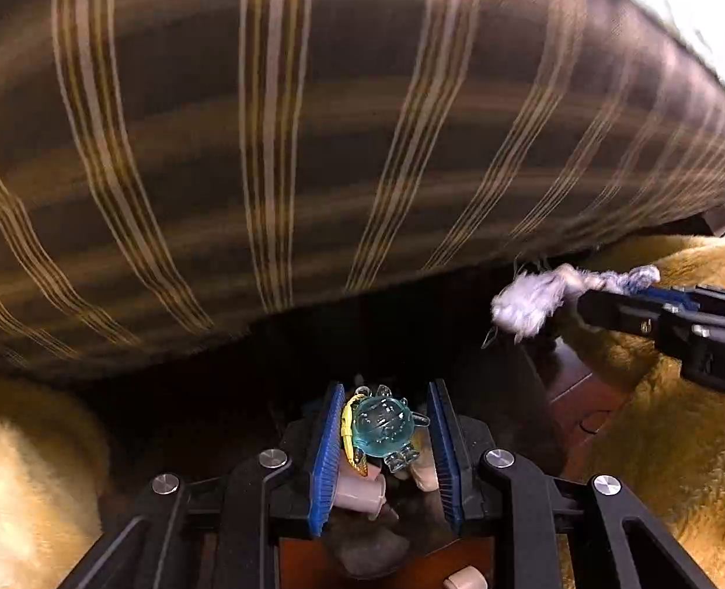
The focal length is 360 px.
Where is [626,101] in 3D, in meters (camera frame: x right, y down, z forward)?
(0.100, -0.076, 0.096)

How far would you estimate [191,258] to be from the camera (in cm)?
10.8

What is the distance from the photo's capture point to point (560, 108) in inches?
3.65

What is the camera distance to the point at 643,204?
175 mm

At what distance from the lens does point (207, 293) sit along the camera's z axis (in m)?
0.133

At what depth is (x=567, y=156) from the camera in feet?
0.378

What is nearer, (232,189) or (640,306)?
(232,189)

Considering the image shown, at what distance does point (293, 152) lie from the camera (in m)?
0.083

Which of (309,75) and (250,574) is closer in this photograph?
(250,574)

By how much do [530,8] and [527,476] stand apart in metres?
0.115

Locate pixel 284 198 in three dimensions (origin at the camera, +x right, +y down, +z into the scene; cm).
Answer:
(-2.2, -2.7, 9.7)

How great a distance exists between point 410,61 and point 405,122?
1.8 centimetres

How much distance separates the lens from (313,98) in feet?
0.233

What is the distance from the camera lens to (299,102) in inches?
2.78

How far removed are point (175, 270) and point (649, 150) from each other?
214 millimetres

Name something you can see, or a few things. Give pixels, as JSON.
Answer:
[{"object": "clear blue plastic trinket", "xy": [382, 428]}]

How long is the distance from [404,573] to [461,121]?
0.449 meters

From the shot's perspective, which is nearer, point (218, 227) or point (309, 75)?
point (309, 75)
